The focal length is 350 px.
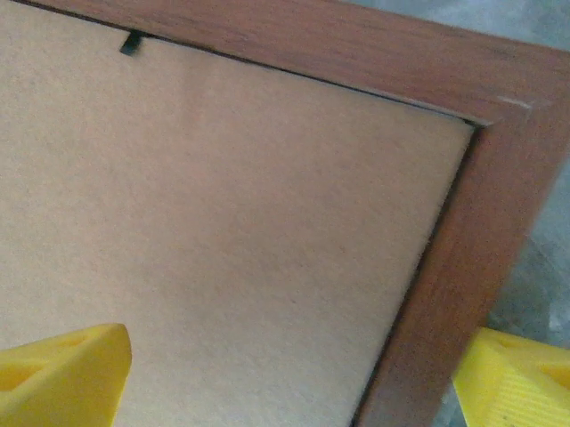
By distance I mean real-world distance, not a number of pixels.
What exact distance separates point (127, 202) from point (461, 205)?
9.6 centimetres

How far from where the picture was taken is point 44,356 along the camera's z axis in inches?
2.83

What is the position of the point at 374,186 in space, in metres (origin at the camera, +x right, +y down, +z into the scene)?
(0.022, -0.006, 0.089)

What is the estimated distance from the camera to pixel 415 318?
0.088 metres

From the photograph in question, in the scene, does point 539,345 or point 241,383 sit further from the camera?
point 241,383

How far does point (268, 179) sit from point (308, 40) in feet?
0.119

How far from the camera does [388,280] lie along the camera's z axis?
0.093 m

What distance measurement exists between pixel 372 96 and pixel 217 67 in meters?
0.042

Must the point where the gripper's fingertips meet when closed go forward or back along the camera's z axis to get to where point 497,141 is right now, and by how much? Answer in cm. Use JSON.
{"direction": "back", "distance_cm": 2.0}

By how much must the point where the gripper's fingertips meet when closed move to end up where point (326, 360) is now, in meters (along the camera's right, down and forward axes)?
(0.011, 0.010, 0.010)

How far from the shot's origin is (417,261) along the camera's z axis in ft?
0.295

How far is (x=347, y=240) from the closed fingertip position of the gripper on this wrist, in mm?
31

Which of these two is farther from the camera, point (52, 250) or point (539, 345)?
point (52, 250)

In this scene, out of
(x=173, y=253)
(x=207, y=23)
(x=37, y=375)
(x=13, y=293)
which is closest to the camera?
(x=37, y=375)

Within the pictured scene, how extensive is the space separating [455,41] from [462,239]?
0.141 ft

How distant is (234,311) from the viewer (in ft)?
0.357

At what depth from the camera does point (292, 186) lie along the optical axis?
0.095 meters

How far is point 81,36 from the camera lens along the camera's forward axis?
10.2 centimetres

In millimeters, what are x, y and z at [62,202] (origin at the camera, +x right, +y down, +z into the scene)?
(-78, -3, 119)

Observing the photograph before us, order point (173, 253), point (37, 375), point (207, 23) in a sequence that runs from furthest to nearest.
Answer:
1. point (173, 253)
2. point (207, 23)
3. point (37, 375)

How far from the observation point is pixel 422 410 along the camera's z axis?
9.2 cm

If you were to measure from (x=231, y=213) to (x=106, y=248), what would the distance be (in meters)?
0.049

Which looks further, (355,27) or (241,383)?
(241,383)

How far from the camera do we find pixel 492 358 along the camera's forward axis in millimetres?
75

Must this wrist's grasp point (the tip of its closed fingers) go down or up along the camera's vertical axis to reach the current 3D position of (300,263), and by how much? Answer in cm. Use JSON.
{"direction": "up", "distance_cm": 2.0}

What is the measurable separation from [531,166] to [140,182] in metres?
0.103

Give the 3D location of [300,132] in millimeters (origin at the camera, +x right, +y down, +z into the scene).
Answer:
(3, -20, 91)
